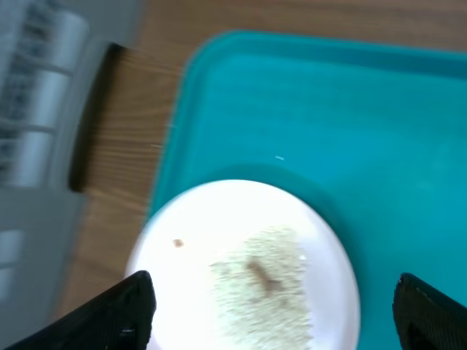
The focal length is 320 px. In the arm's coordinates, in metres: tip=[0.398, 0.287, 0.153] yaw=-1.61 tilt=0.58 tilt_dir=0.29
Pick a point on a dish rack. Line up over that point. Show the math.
Dish rack: pixel (40, 43)
Spot straight below the gripper: (314, 243)
Error right in the image ≈ -0.209 m
Error up in the image ≈ 0.155 m
Image right, in the arm's axes = (cos(yaw), sin(yaw)) = (cos(-1.61), sin(-1.61)) = (-0.039, -0.999)
Image up, in the arm's axes = (-sin(yaw), cos(yaw)) = (0.999, -0.039)
Move = error right × image right + error up × image up = -0.209 × (-0.039, -0.999) + 0.155 × (0.999, -0.039) = (0.163, 0.203) m
Goal = tip + move = (0.398, 0.287) + (0.163, 0.203) = (0.561, 0.490) m
Distance to move = √(0.163² + 0.203²) = 0.260 m
Already lined up (within 0.02 m)? 0.260 ≥ 0.02, so no
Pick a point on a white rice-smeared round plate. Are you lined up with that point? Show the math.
White rice-smeared round plate: pixel (227, 209)
Spot straight below the gripper: (314, 243)
Error right in the image ≈ -0.072 m
Error up in the image ≈ 0.025 m
Image right, in the arm's axes = (cos(yaw), sin(yaw)) = (cos(-1.61), sin(-1.61)) = (-0.039, -0.999)
Image up, in the arm's axes = (-sin(yaw), cos(yaw)) = (0.999, -0.039)
Move = error right × image right + error up × image up = -0.072 × (-0.039, -0.999) + 0.025 × (0.999, -0.039) = (0.028, 0.071) m
Goal = tip + move = (0.398, 0.287) + (0.028, 0.071) = (0.426, 0.358) m
Distance to move = √(0.028² + 0.071²) = 0.076 m
Lined up (within 0.02 m)? 0.076 ≥ 0.02, so no
